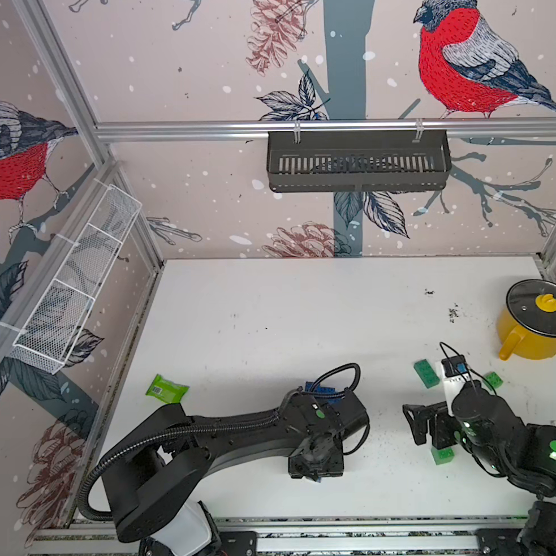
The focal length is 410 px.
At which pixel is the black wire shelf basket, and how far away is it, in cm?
(299, 161), 95.4 cm
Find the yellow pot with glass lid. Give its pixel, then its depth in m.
(538, 317), 0.958 m
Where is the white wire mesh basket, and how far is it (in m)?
(53, 328), 0.812 m
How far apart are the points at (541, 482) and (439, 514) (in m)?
0.36
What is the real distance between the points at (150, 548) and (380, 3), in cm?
110.5
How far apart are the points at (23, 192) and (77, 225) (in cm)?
10.1
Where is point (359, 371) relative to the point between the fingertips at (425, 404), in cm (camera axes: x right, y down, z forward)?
-12.4, -6.3, -0.9
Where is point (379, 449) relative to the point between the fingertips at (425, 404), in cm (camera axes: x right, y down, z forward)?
-7.2, 12.6, 10.8
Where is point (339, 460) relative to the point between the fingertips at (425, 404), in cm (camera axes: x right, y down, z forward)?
-16.0, 10.0, -1.0
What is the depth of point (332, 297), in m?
1.16
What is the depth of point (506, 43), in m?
0.84
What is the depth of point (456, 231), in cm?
120.3
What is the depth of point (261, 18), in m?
0.81
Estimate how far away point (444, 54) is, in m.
0.85
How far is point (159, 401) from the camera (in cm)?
95.1
